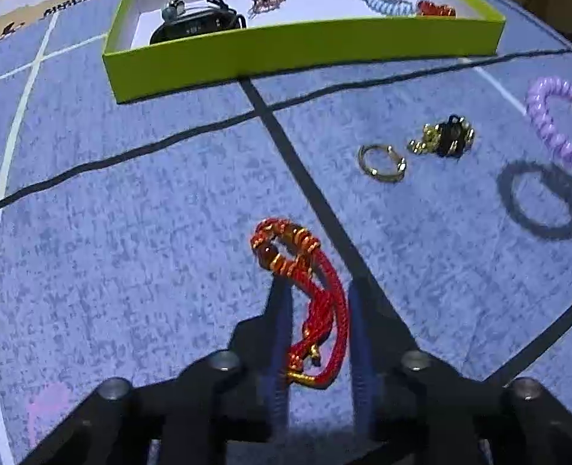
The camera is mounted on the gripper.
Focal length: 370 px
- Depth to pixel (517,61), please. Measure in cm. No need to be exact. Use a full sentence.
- Measured from the camera, pixel (517,61) is 23 cm away.
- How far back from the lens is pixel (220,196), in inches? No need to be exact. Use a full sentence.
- In camera coordinates, pixel (220,196) has a depth of 6 in.
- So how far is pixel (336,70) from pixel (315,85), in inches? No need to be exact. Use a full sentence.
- A string stretched from pixel (336,70) to pixel (315,85) would measure 1 in.
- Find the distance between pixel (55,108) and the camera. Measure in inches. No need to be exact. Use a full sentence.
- Measured from the camera, pixel (55,108) is 8 in away.
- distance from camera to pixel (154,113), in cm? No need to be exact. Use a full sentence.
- Pixel (154,113) appears at a camera distance of 19 cm.
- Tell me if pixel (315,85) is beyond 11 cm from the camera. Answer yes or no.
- yes
